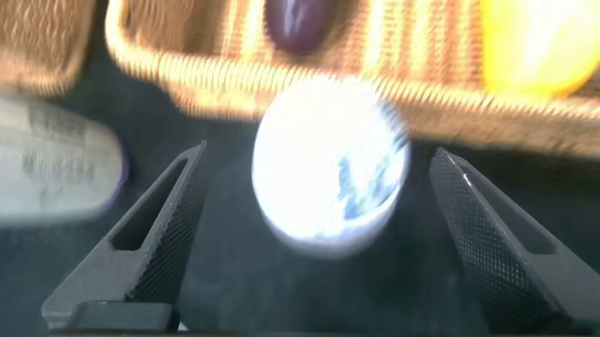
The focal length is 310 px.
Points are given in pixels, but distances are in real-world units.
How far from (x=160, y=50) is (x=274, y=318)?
0.180 metres

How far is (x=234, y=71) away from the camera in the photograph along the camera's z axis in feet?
0.470

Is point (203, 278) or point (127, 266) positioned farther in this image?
point (203, 278)

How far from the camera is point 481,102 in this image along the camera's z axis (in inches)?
5.24

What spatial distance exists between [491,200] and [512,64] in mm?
105

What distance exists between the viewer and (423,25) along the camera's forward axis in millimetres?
205

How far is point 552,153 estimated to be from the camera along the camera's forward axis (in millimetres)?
189

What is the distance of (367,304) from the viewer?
18.8 cm

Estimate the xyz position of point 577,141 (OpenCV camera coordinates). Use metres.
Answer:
(0.160, -0.017, 0.172)

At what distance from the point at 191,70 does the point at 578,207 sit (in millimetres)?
236

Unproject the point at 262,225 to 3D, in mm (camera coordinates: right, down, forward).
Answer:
(-23, 35, 201)

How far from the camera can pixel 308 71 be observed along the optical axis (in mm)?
207

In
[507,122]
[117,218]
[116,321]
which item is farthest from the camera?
[117,218]

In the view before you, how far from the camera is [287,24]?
174 millimetres

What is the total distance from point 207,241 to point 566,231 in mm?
224

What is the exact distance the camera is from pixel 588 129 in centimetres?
15.3

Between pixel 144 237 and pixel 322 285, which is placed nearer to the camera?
pixel 144 237

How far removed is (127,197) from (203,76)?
11.8 cm

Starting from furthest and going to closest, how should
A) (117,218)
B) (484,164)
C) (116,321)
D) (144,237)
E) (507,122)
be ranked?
(117,218)
(484,164)
(507,122)
(144,237)
(116,321)

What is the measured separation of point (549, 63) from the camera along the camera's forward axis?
0.493 ft

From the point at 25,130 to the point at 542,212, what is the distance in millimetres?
285

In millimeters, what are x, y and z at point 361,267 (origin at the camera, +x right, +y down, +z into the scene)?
(40, 60, 191)

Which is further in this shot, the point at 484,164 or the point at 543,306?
the point at 484,164
